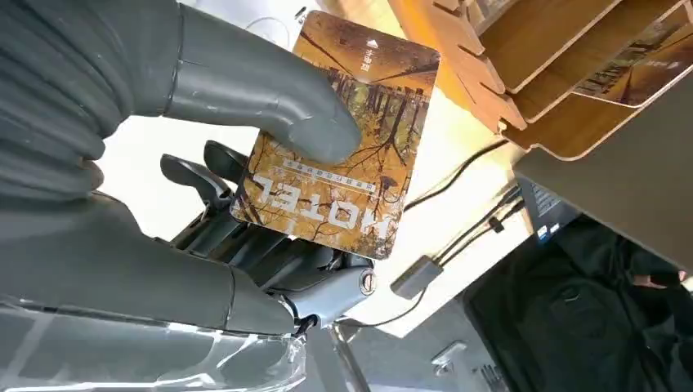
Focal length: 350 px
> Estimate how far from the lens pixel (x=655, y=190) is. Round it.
0.30 metres
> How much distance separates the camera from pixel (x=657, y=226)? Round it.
0.28 metres
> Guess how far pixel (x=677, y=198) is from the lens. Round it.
0.29 metres
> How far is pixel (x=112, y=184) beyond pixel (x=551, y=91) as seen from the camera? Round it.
0.06 metres
